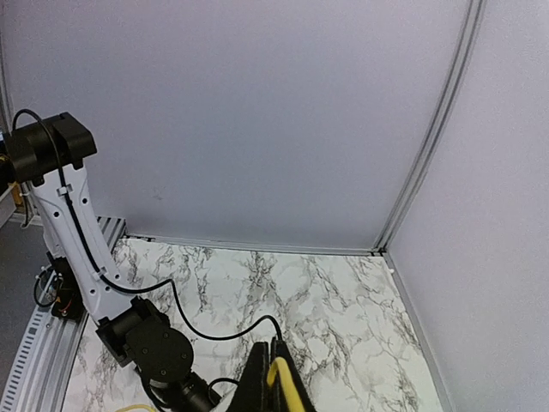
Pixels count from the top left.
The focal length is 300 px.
More than 30 in between the camera and the point at (129, 327)?
no
Can you estimate how far the point at (129, 327) is from the point at (220, 248)?
16.4 in
Estimate the true distance between the point at (497, 171) and the point at (379, 190).
12.9 in
If I'm looking through this camera, how far away is the point at (220, 248)?
27.9 in
Depth estimate for the point at (497, 171), please.
17.1 in
